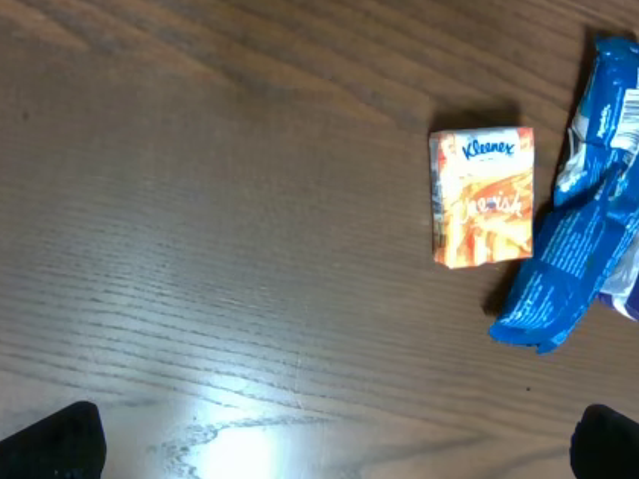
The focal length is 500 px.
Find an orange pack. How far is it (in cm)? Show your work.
Position in the image: (481, 158)
Edges: (481, 130), (486, 262)
Size in the image = sqrt((486 - 481)^2 + (262 - 130)^2) = 132 px
Physical size: about 7.2 cm
Distance = focal length * physical size / size in the image = 500 * 7.2 / 132 = 27.3 cm
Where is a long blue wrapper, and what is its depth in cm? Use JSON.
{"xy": [621, 123], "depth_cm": 26.8}
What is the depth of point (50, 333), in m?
0.268
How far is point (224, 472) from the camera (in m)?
0.305
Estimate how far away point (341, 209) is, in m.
0.284
